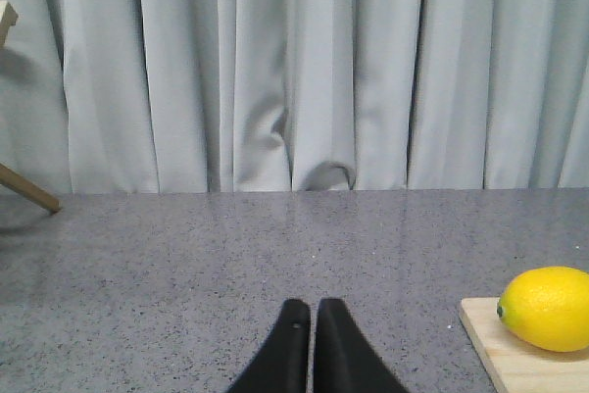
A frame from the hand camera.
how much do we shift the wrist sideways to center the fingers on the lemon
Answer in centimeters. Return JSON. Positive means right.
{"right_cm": 18.6}
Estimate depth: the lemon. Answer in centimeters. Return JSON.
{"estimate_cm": 36.5}
